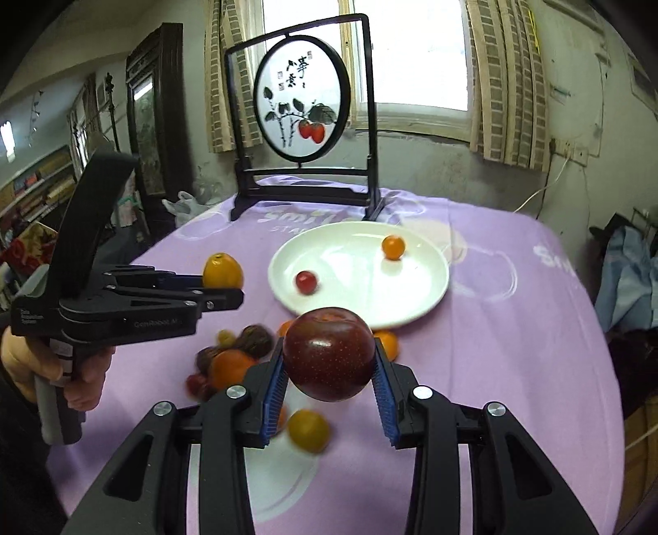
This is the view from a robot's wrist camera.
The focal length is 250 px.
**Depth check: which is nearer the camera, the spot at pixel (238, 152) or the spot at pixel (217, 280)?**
spot at pixel (217, 280)

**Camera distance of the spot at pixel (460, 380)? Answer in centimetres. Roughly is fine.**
23

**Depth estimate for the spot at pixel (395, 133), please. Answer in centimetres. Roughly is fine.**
94

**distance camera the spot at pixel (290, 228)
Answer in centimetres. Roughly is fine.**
51

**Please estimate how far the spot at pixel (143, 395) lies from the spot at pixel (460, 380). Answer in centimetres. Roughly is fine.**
37

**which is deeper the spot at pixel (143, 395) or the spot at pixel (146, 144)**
spot at pixel (146, 144)

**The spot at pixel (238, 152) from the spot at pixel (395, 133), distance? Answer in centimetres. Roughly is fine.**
71

